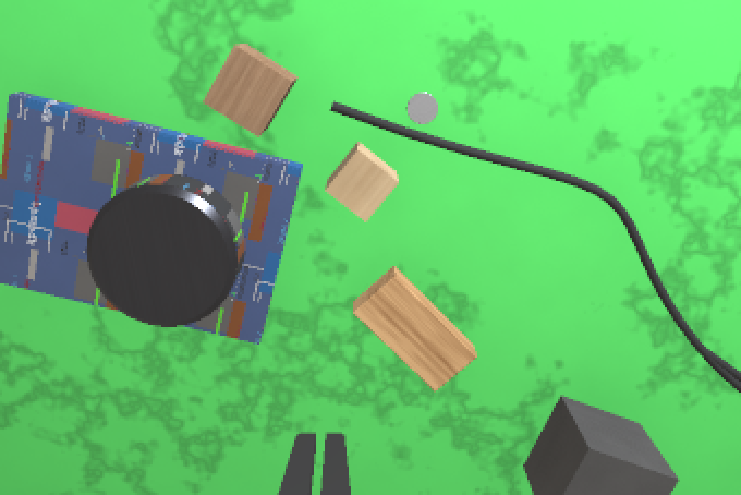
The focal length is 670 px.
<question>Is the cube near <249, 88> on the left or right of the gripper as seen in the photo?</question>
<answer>left</answer>
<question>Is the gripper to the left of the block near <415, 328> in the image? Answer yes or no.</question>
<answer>Yes.</answer>
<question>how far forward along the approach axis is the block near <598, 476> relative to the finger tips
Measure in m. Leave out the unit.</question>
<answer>0.186</answer>
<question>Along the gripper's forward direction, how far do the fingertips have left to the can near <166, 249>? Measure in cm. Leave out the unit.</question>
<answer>20.0</answer>
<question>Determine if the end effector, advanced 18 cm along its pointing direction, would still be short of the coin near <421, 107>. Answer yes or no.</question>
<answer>Yes.</answer>
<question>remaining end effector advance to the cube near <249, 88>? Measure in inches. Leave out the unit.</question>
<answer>8.5</answer>
